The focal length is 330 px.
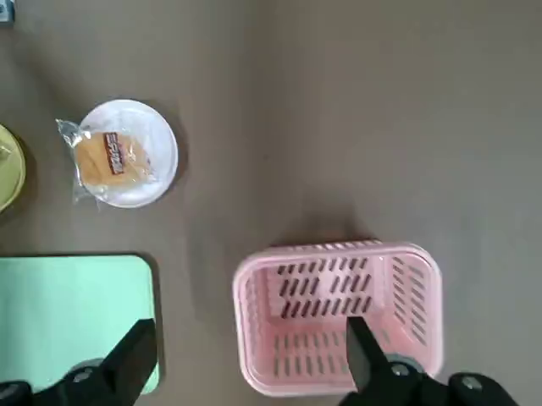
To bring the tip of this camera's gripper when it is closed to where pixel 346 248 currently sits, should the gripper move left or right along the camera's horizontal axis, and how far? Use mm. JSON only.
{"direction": "right", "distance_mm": 114}

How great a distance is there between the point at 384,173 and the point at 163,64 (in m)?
0.424

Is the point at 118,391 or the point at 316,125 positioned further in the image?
the point at 316,125

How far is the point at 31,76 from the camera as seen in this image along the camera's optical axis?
57.3cm

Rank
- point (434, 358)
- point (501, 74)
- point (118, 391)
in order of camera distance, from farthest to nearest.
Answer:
point (501, 74)
point (434, 358)
point (118, 391)

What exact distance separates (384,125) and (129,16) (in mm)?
473

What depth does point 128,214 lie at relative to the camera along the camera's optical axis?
23.29 inches

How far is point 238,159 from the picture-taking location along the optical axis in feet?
1.878

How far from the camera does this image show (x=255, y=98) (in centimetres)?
56.0

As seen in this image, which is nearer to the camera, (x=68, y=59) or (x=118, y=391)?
(x=118, y=391)

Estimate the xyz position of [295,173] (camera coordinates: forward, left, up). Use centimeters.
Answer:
(57.0, -4.1, 5.3)

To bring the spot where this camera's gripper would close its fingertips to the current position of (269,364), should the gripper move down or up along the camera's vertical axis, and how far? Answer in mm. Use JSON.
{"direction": "down", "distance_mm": 190}

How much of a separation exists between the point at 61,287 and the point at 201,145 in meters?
0.375

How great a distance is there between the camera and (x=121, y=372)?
10.7 cm

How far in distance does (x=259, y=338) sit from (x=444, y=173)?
41.6cm

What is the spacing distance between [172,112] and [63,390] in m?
0.536

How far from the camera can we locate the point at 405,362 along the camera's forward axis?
0.097m

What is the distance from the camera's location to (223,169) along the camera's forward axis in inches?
22.66

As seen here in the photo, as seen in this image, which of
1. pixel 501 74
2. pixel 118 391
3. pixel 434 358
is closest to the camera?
pixel 118 391

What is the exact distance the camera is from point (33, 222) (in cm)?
60.0

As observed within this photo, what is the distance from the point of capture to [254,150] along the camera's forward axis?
56.9cm

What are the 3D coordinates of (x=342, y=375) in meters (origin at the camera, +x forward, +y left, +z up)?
(0.471, -0.102, -0.247)

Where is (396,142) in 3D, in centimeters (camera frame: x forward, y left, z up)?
(55.6, -21.2, 10.6)

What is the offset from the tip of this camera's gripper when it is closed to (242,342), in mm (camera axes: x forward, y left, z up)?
(292, 32, -134)

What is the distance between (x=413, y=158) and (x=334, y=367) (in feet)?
1.190

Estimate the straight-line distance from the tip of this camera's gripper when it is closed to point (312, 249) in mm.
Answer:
336

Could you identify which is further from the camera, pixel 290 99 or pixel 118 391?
pixel 290 99
